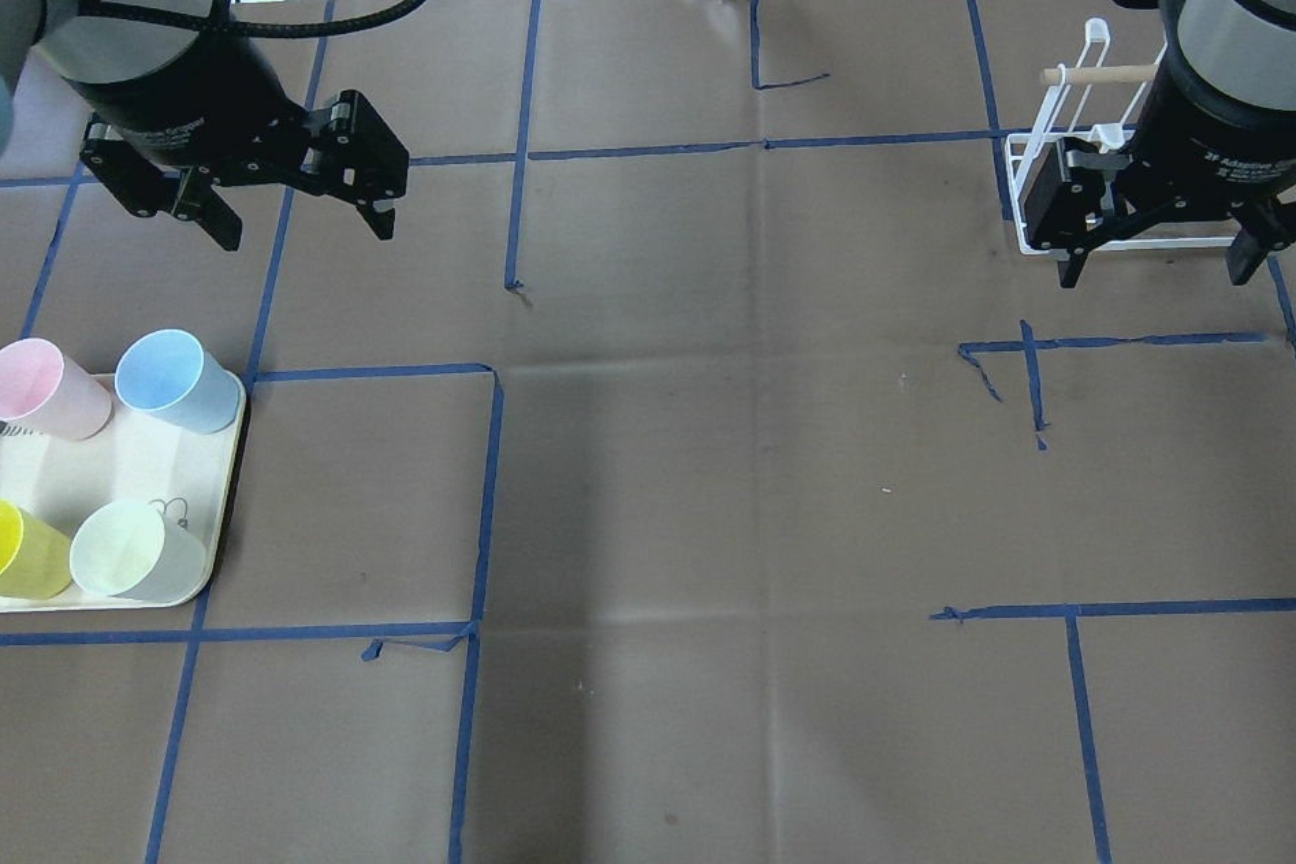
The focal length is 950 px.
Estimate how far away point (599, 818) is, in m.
0.733
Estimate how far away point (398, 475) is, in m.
0.861
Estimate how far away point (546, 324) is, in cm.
91.0
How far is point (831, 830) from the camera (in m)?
0.719
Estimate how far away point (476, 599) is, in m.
0.803
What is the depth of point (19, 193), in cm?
101.7
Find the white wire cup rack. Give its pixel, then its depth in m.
(1090, 104), 0.975 m
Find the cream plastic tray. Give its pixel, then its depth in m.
(136, 457), 0.873 m
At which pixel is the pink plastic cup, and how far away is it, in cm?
(28, 383), 86.2 cm
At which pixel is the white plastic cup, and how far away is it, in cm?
(125, 548), 80.3 cm
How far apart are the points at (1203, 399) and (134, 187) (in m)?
0.812
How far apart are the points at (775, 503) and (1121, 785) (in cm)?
34.1
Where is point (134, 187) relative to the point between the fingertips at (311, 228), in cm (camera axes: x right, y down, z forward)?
-6.2, -1.1, -6.7
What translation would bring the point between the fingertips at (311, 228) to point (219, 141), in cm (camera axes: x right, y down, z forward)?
1.5, -2.1, -12.7
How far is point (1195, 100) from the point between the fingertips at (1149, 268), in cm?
16.2
